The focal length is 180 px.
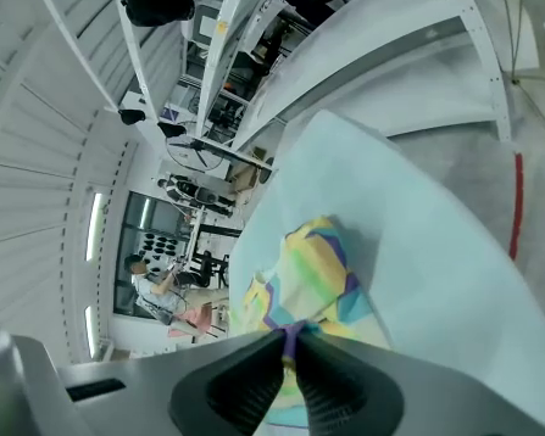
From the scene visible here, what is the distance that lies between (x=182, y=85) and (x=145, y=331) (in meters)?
6.926

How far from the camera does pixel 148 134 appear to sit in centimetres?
408.4

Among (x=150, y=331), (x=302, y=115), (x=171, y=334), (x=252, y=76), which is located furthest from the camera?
(x=252, y=76)

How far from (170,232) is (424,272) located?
555.4cm

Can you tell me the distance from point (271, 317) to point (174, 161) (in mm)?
4835

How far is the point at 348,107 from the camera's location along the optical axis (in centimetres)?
112.7

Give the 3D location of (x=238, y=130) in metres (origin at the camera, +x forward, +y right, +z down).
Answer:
(1.853, -0.360, -0.906)

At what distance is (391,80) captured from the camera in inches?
32.10

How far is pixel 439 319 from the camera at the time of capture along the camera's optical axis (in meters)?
0.107

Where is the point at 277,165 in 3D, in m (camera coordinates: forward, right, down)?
(1.981, 0.048, -0.575)

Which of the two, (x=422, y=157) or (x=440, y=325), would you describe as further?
(x=422, y=157)

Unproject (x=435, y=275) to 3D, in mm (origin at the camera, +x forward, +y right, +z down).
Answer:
(125, 148, 49)

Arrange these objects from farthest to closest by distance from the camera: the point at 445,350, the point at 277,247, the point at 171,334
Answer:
the point at 171,334 > the point at 277,247 > the point at 445,350

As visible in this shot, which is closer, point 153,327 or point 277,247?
point 277,247

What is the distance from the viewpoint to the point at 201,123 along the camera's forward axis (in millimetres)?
1409

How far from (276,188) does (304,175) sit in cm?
13.1

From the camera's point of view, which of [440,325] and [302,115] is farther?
[302,115]

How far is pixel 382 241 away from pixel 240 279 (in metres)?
0.465

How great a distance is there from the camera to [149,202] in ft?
14.798

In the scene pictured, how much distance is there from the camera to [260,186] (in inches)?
111.65

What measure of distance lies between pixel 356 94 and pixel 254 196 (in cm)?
213.4

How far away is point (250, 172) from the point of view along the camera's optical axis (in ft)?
10.627

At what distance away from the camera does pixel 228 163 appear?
4712 millimetres
